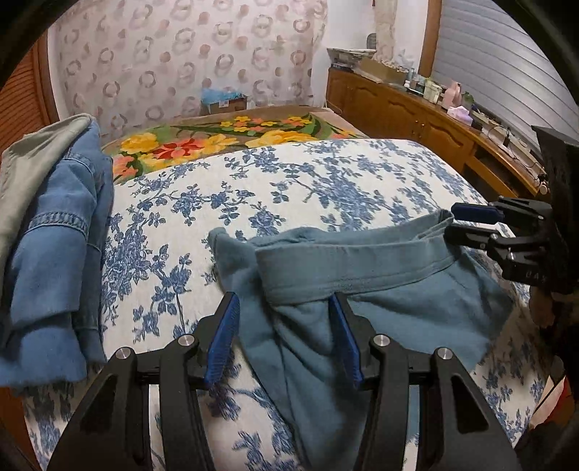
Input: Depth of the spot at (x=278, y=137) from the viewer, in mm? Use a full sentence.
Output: From the lens, the spot at (x=278, y=137) is about 876 millimeters away.
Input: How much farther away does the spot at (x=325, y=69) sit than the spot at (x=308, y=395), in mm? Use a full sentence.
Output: The additional distance from the camera to the spot at (x=325, y=69), beyond the spot at (x=308, y=395), is 1465 millimeters.
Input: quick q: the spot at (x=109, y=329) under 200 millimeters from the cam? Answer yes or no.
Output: Yes
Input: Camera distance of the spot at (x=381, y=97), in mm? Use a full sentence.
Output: The distance from the camera to the spot at (x=381, y=97) is 1233 millimeters.
